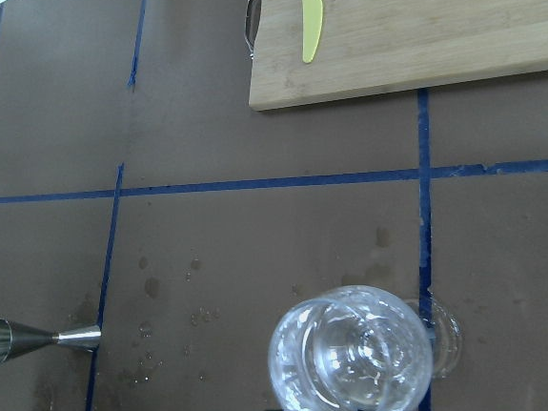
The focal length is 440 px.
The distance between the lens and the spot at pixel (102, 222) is 60 centimeters.
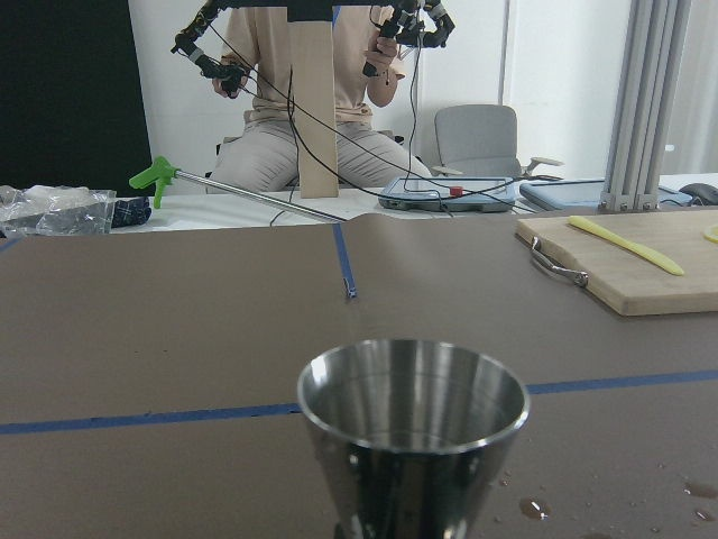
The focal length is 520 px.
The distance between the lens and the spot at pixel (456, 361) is 22 centimeters.
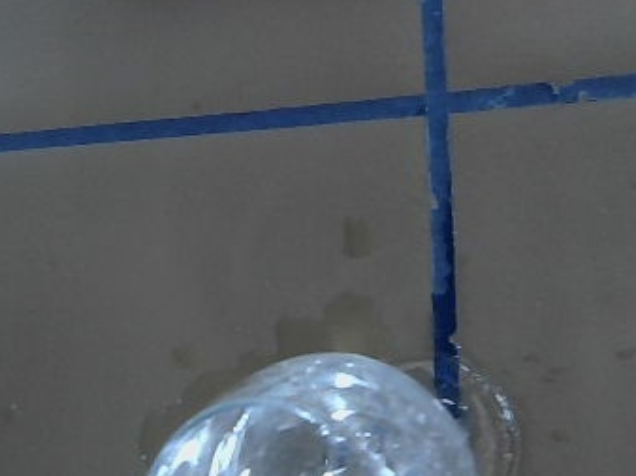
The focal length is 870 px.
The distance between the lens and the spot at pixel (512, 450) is 37 centimeters.
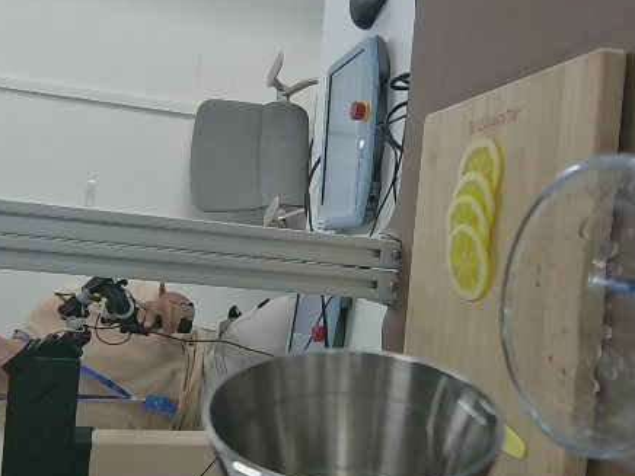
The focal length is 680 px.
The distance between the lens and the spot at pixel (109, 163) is 249 centimeters.
